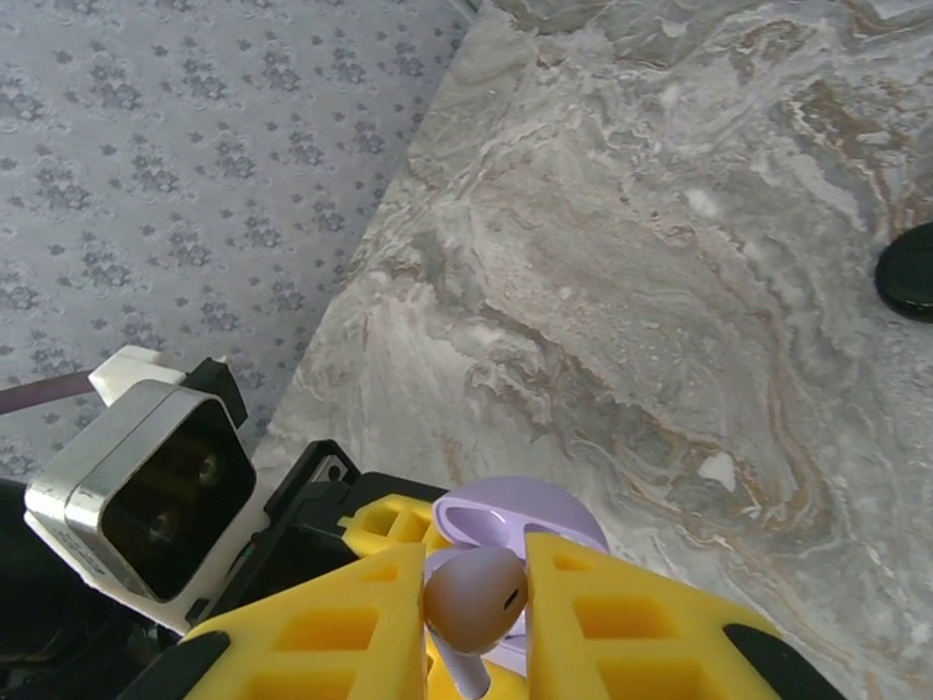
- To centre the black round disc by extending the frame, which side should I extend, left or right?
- Right
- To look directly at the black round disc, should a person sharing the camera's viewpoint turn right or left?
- Right
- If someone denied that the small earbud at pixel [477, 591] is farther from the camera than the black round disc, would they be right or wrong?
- Right
